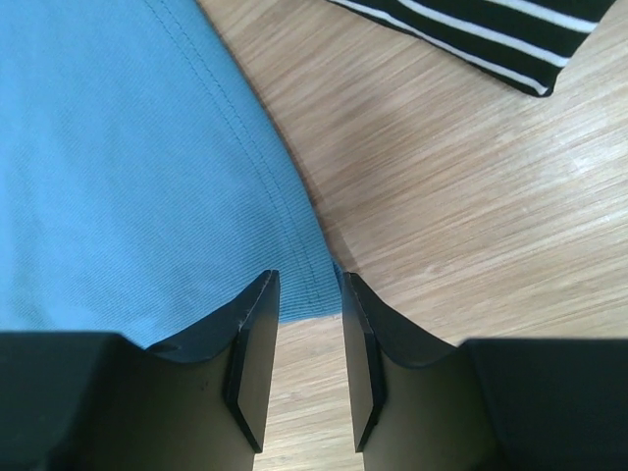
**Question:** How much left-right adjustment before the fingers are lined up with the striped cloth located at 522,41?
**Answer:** Right by 62 millimetres.

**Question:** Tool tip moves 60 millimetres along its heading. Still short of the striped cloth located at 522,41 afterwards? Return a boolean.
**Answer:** False

